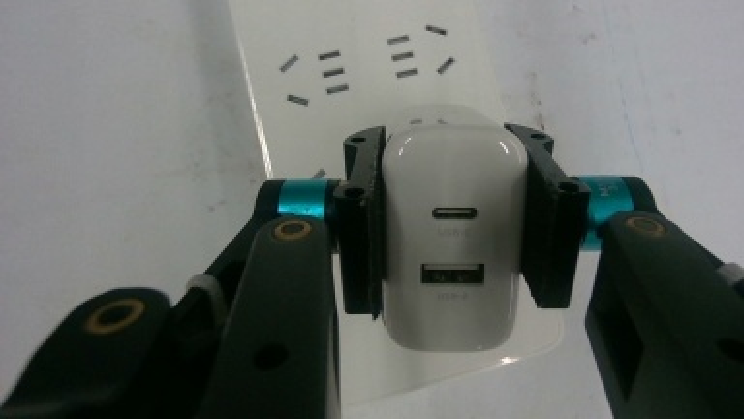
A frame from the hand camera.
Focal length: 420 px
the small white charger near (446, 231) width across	3 centimetres
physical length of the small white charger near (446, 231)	5 centimetres
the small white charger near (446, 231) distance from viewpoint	9 centimetres
